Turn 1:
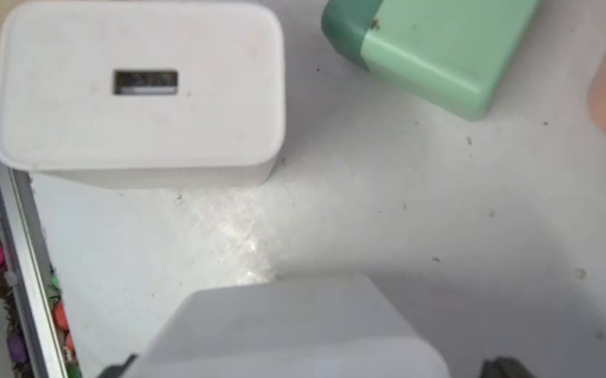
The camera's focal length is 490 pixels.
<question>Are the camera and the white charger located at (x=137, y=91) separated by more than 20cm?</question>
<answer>nope</answer>
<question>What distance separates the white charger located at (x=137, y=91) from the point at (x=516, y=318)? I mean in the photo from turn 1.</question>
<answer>about 10.4cm</answer>
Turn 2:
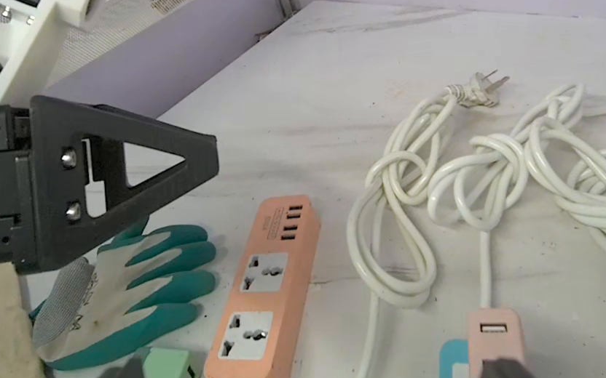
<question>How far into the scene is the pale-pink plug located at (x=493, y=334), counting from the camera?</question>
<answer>about 28.8cm</answer>
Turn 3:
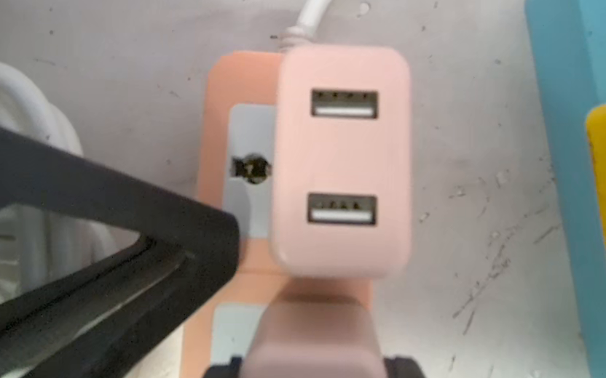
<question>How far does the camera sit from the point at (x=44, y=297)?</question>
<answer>about 10.0cm</answer>
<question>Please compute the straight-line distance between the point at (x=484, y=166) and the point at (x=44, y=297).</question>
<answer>about 13.4cm</answer>
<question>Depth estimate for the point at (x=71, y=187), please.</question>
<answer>about 9.0cm</answer>
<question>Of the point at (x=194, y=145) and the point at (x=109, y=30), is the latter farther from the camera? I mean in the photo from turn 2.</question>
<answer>yep</answer>
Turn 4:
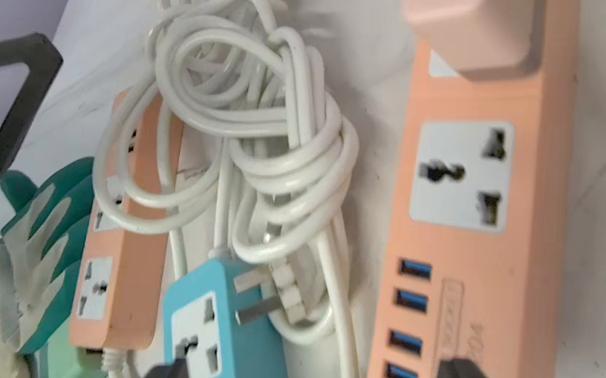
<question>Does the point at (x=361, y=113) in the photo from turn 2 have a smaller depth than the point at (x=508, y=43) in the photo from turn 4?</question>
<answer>nope</answer>
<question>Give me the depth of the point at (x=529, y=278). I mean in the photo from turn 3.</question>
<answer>about 16.7cm</answer>
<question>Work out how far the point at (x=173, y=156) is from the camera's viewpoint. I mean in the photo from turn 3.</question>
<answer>about 16.5cm</answer>
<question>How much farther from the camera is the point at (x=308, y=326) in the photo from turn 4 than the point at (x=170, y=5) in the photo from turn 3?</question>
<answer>6.8cm</answer>
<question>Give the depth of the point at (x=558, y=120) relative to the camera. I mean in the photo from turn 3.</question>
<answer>about 16.0cm</answer>
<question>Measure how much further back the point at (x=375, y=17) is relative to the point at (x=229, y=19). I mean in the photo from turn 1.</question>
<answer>about 2.0cm</answer>
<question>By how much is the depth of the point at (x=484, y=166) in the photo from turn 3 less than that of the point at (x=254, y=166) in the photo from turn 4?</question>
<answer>5.9cm</answer>
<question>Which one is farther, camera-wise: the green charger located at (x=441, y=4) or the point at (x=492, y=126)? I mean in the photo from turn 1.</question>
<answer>the point at (x=492, y=126)</answer>
